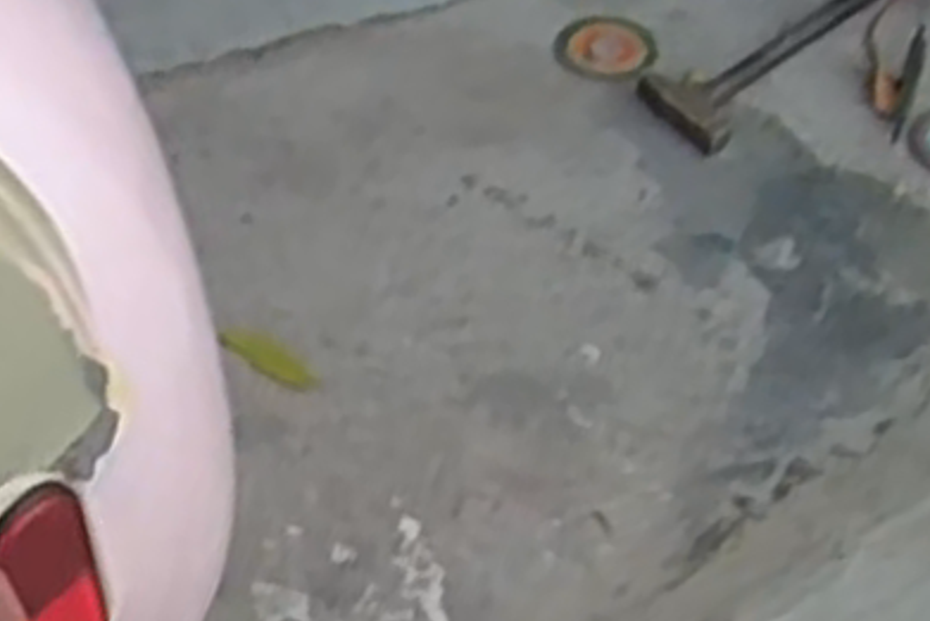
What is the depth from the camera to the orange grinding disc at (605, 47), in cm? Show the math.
Edges: (553, 47), (656, 47)
Physical span parallel to the image plane ≈ 9.2 cm
Apparent span = 656 − 553 = 103 px
Focal length ≈ 1560 px
Distance = focal length × physical span / apparent span = 1560 × 9.2 / 103 = 139.3 cm
